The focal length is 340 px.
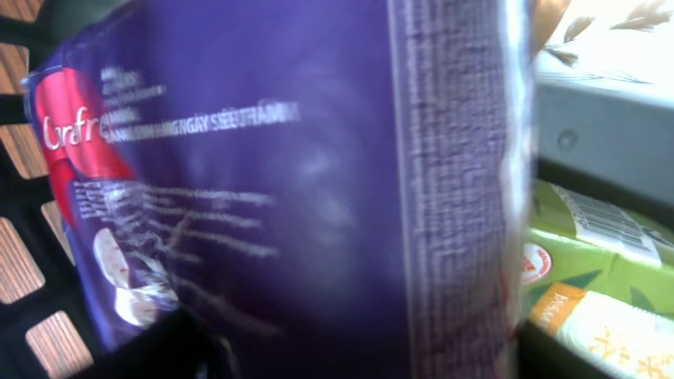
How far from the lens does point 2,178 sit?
11.1 centimetres

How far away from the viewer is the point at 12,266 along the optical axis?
10.7cm

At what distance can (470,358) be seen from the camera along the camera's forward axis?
0.06m

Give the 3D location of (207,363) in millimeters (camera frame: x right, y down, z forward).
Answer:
(-30, 39, 77)

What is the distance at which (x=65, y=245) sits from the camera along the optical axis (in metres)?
0.12

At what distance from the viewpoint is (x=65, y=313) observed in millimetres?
117

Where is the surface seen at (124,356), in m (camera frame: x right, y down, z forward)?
(-0.040, 0.031, 0.063)

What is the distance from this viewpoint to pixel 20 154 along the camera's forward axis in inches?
4.61

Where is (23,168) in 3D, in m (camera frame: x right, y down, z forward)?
(-0.109, -0.008, 0.117)

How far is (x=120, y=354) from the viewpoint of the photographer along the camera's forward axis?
6.3 centimetres

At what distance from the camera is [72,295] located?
12.1 centimetres

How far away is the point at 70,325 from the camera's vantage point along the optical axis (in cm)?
11.7
